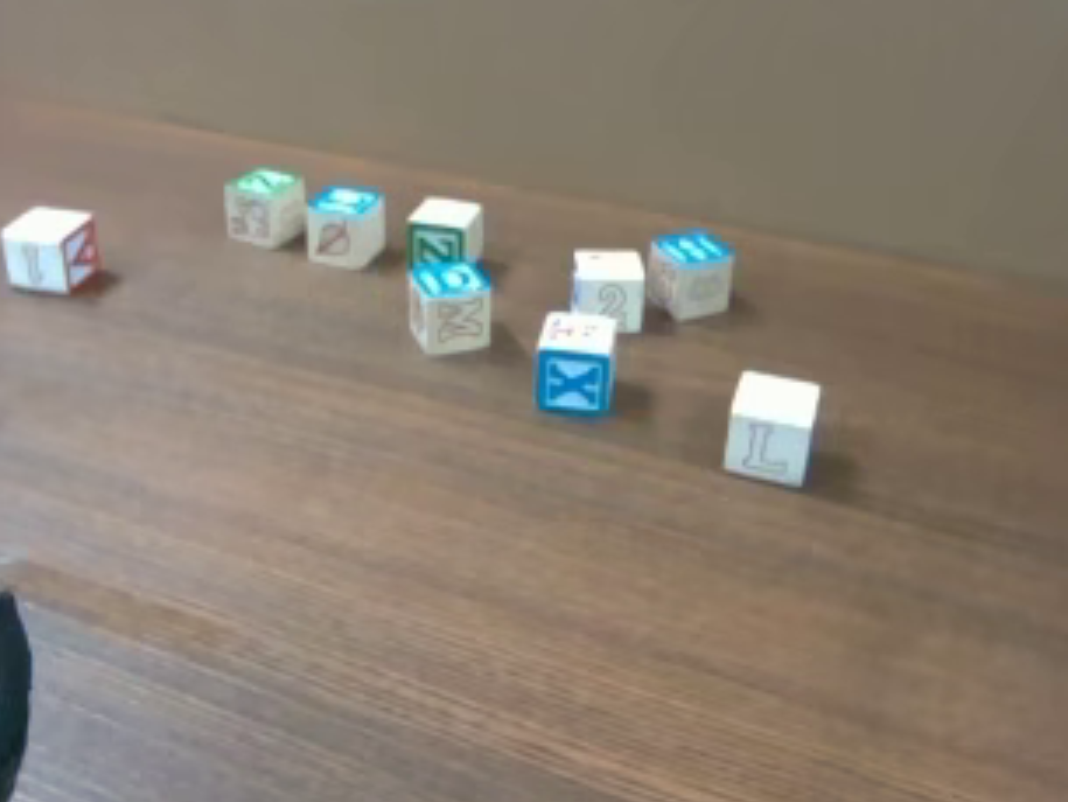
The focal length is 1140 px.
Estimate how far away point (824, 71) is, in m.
0.597
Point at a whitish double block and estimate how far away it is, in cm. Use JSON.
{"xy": [453, 292], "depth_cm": 49.2}
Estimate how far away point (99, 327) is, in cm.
50.8
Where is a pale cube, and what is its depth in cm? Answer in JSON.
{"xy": [607, 271], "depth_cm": 52.3}
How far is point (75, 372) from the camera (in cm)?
47.4
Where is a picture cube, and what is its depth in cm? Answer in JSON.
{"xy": [772, 411], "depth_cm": 42.4}
